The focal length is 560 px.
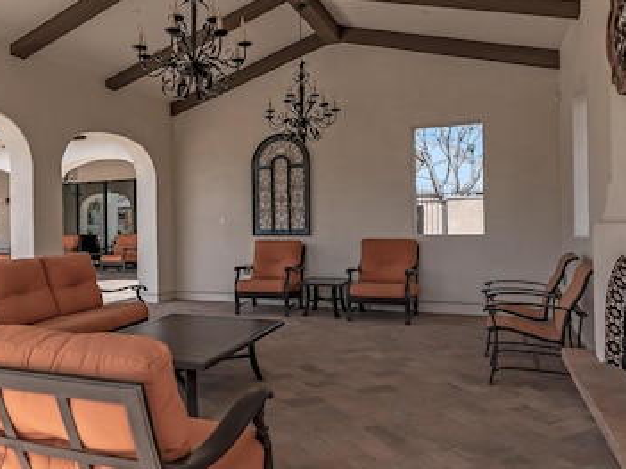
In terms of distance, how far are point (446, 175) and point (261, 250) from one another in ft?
8.66

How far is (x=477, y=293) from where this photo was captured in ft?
24.1

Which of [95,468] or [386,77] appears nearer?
[95,468]

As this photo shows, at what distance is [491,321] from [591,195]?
133cm

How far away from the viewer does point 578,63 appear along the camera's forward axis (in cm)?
538

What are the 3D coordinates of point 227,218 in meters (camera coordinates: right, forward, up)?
(-1.33, 8.31, 0.25)

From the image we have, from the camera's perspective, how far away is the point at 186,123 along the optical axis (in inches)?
332

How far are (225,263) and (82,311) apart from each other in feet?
12.2

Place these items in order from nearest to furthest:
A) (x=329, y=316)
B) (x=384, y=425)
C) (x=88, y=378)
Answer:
(x=88, y=378) → (x=384, y=425) → (x=329, y=316)

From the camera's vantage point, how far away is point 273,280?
735cm

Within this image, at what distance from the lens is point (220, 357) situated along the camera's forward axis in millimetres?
3449

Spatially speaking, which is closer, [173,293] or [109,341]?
[109,341]

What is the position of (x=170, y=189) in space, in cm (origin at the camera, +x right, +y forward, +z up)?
(-225, 843, 70)

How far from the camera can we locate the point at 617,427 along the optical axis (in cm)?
271

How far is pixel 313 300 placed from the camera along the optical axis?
307 inches

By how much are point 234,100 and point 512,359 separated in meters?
5.15

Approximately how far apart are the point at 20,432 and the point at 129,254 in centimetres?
1082

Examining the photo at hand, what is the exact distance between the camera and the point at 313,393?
412 cm

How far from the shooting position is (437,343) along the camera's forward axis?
5.78 metres

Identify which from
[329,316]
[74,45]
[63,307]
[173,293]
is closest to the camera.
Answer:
[63,307]

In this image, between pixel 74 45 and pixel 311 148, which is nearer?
pixel 74 45

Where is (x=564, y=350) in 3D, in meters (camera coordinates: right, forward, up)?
(1.59, 3.92, -0.74)

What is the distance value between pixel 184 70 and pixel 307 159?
4073 mm
